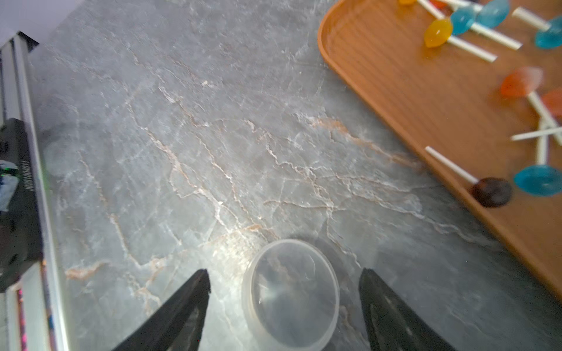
Input: What up/down adjustment of the end effector, in its own frame, centers it on the lid at (291, 294)?
Output: Down 2.6 centimetres
Input: lateral delta fingertips to the lid at (291, 294)
Output: Right 0.5 centimetres
Input: How far does the hand have to reach forward to get level with the lid at (291, 294)?
Output: 1.2 centimetres
